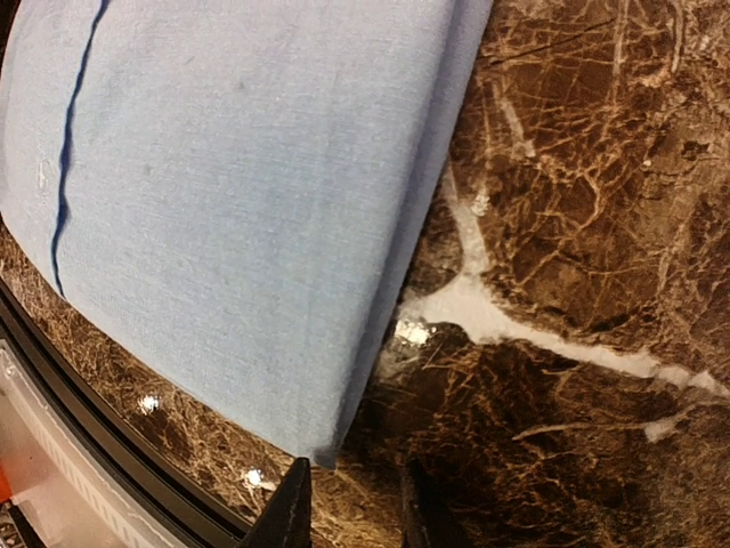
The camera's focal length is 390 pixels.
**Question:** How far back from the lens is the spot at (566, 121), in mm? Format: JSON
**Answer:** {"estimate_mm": 70}

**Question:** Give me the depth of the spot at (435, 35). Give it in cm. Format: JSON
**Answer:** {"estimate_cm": 7.2}

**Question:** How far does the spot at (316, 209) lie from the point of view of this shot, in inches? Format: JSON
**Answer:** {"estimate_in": 3.5}

